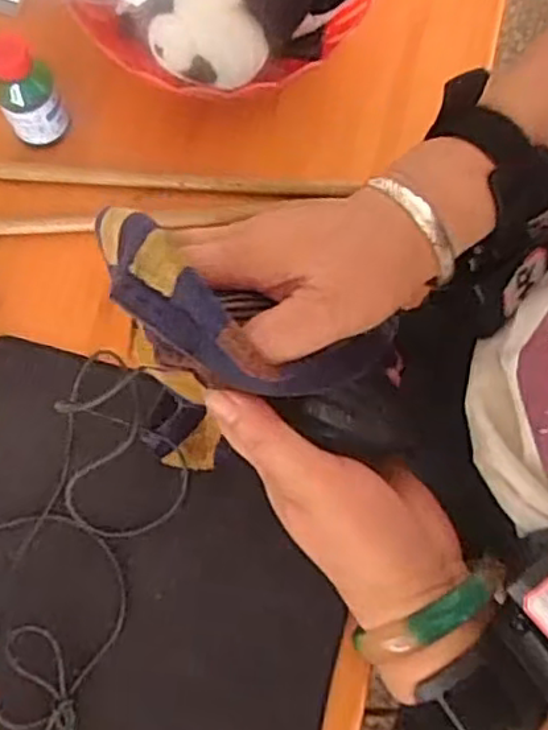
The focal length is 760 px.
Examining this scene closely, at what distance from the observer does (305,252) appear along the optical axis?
30.5 centimetres

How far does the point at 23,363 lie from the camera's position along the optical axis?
545mm

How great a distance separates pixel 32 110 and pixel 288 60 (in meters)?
0.193

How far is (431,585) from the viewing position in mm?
304

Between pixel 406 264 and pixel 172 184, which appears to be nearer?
pixel 406 264

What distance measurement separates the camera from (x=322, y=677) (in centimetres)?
52.9

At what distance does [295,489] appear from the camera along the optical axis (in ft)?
1.000

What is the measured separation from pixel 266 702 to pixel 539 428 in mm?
319

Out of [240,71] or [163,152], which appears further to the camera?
[163,152]

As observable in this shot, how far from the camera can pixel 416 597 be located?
0.299 m

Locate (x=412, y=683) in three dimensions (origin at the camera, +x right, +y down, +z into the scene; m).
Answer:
(0.053, 0.120, 0.301)

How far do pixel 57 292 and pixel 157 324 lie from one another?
0.990ft

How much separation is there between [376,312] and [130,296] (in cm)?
10.0

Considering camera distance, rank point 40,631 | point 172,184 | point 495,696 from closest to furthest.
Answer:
1. point 495,696
2. point 40,631
3. point 172,184

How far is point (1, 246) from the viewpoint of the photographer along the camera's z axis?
571 mm

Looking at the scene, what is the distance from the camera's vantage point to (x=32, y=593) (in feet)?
1.691

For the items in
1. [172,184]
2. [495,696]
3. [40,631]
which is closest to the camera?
[495,696]

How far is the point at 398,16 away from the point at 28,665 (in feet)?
1.828

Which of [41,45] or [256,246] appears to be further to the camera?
[41,45]

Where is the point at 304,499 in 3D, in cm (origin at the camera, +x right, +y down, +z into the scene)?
(1.2, 5.2, 30.4)

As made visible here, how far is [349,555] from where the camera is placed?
0.303 m

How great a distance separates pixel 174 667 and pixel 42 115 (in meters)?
0.396

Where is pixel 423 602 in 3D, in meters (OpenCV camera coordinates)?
(0.057, 0.090, 0.299)
